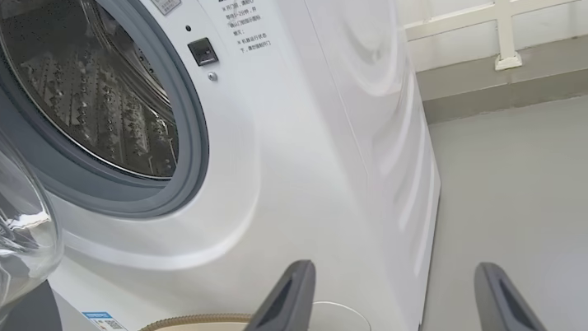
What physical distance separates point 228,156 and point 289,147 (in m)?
0.086

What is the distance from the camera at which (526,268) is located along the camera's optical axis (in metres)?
0.554

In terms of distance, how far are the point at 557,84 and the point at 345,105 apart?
776mm

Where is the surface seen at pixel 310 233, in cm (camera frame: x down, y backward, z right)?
(7.5, -44.9, 1.8)

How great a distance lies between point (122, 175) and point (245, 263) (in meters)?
0.223

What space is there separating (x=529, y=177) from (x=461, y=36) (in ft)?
1.736

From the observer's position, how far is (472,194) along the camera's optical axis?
0.753m

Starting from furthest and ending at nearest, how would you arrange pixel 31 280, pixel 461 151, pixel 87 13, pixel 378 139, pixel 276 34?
pixel 461 151 > pixel 87 13 > pixel 378 139 > pixel 31 280 > pixel 276 34

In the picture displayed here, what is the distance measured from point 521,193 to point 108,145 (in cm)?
69.5

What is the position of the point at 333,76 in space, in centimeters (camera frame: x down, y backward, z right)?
(-8.4, -39.4, 3.9)

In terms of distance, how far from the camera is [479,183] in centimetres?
77.6

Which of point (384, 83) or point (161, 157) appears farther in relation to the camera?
point (161, 157)

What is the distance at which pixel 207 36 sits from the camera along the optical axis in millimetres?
381

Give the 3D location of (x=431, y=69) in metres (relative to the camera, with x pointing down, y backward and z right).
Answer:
(-0.290, -1.191, 0.410)

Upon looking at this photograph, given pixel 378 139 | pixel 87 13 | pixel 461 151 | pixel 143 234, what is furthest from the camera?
pixel 461 151

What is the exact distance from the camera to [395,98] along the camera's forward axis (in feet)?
1.863

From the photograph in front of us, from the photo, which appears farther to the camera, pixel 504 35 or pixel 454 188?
pixel 504 35

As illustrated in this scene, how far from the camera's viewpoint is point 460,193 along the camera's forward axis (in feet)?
2.537

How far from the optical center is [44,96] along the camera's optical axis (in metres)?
0.629

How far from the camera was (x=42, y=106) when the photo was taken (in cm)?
62.2

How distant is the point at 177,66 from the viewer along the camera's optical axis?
1.342ft

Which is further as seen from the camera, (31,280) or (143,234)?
(143,234)

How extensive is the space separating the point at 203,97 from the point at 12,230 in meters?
0.201
